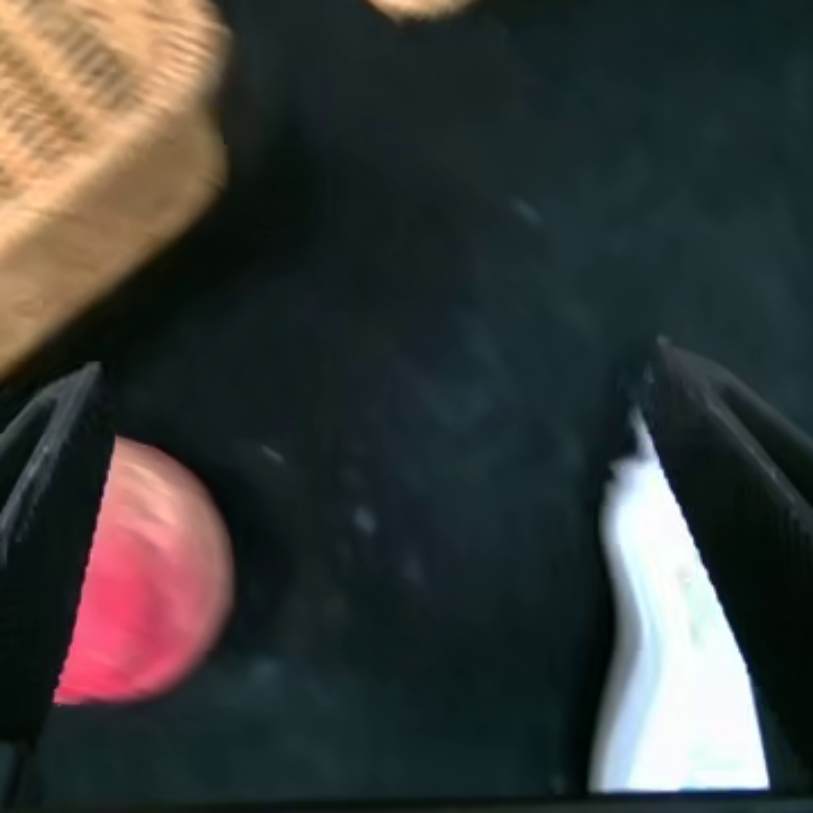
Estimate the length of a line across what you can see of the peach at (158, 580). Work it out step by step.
True size ~ 5.8 cm
Edge pixels: (130, 700), (186, 468)
Size in the image = sqrt((186 - 130)**2 + (700 - 468)**2) = 239 px
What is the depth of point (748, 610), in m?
0.09
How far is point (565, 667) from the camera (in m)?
0.23
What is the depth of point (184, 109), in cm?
17.4
